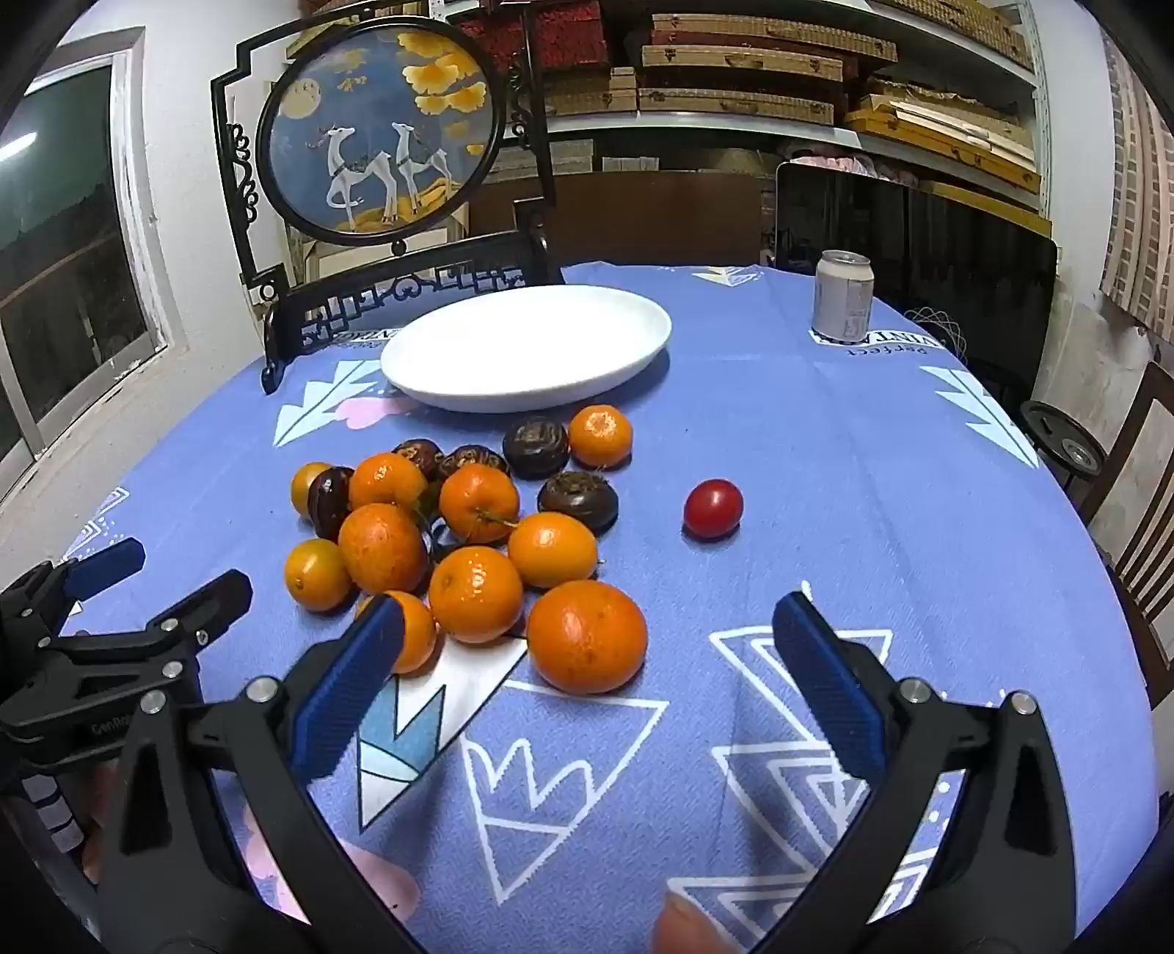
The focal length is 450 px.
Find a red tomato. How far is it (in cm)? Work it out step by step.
Position in the image: (715, 501)
Opposite edges: (713, 479), (713, 539)
Size in pixels = 539 - 479 = 60 px
Real size ≈ 2.9 cm
Distance = focal length · real size / size in pixels = 450 · 2.9 / 60 = 21.8 cm
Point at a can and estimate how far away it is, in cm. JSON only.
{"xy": [841, 310], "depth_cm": 38.4}
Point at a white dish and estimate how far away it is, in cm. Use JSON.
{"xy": [519, 349], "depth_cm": 41.3}
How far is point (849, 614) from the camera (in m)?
0.172
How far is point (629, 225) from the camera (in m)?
1.085
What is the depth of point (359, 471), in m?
0.222
